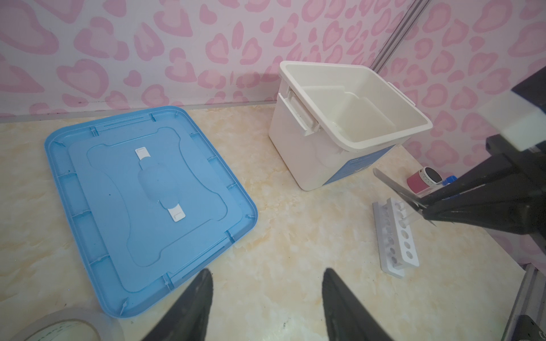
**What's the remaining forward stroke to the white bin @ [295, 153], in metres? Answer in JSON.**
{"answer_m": 0.326}

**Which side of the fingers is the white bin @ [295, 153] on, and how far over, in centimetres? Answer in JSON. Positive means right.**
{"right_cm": 6.9}

